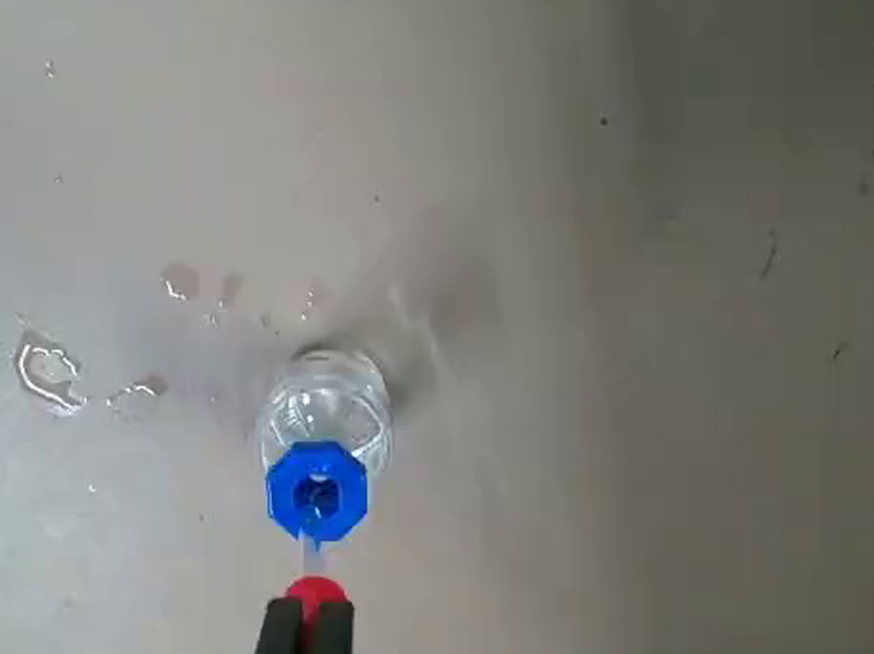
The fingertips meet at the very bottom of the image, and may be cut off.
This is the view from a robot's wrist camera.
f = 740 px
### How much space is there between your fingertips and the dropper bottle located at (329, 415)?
13 centimeters

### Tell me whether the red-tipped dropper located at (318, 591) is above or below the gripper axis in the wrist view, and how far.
up by 1 centimeter

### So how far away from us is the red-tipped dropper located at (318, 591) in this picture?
15 centimeters

